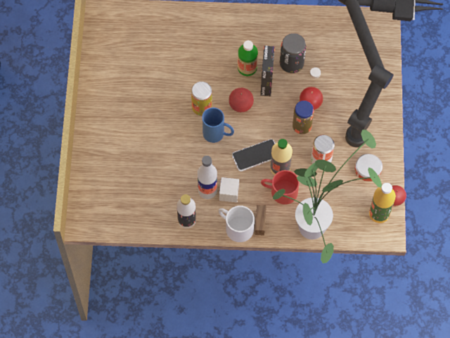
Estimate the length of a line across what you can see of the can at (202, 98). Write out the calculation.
Physical span ≈ 6.3 cm
Edge pixels: (191, 98), (211, 98)
Apparent span = 211 − 191 = 20 px
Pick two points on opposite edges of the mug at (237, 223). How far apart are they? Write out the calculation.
Physical span ≈ 10.9 cm
Edge pixels: (235, 207), (240, 242)
Apparent span = √((240 − 235)² + (242 − 207)²) = 35 px
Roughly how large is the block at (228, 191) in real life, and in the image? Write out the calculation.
Physical span ≈ 7.1 cm
Edge pixels: (227, 200), (230, 178)
Apparent span = √((230 − 227)² + (200 − 178)²) = 22 px
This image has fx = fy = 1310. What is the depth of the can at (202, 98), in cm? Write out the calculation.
Depth = focal length × physical span / apparent span = 1310 × 6.3 / 20 = 412.6 cm
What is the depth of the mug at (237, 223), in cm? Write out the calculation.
Depth = focal length × physical span / apparent span = 1310 × 10.9 / 35 = 408.0 cm
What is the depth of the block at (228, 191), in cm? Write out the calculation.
Depth = focal length × physical span / apparent span = 1310 × 7.1 / 22 = 422.8 cm
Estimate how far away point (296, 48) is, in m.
4.233
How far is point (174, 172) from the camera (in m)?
4.197
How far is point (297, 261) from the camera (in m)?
4.901
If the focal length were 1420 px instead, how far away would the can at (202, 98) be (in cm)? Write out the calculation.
Depth = focal length × physical span / apparent span = 1420 × 6.3 / 20 = 447.3 cm
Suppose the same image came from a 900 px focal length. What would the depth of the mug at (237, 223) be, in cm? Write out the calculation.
Depth = focal length × physical span / apparent span = 900 × 10.9 / 35 = 280.3 cm
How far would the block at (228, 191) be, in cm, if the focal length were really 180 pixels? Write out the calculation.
Depth = focal length × physical span / apparent span = 180 × 7.1 / 22 = 58.1 cm
